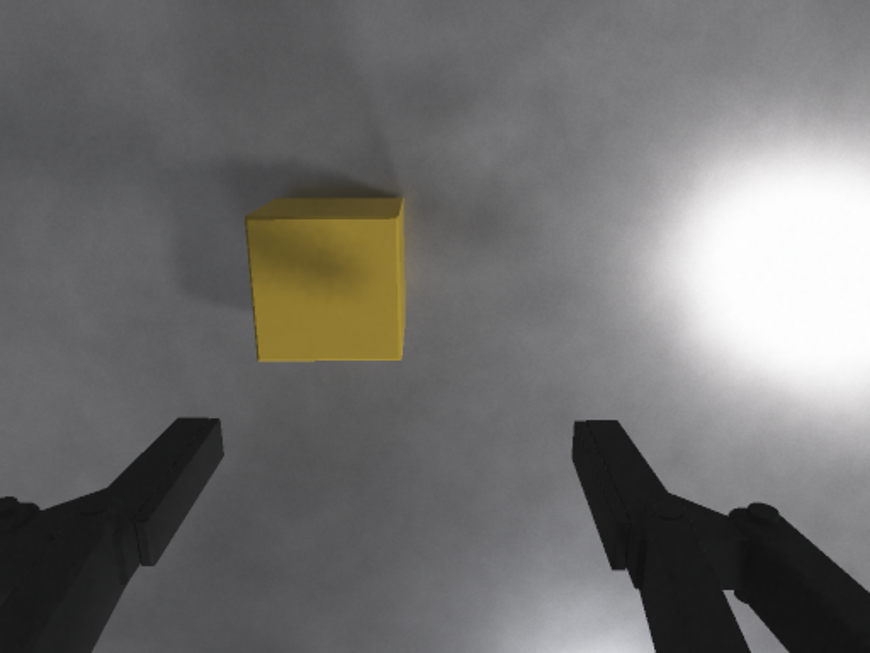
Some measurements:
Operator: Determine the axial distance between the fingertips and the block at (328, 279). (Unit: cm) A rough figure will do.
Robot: It's 7 cm.
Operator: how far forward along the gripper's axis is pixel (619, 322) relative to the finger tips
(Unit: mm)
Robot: 123 mm in the pointing direction.
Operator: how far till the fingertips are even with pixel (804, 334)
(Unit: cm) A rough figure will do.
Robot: 12 cm forward.
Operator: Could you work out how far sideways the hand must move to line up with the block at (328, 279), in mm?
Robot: My estimate is 26 mm left.
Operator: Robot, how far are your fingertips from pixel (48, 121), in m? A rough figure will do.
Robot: approx 0.19 m
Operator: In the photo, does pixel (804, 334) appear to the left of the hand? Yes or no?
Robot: No.
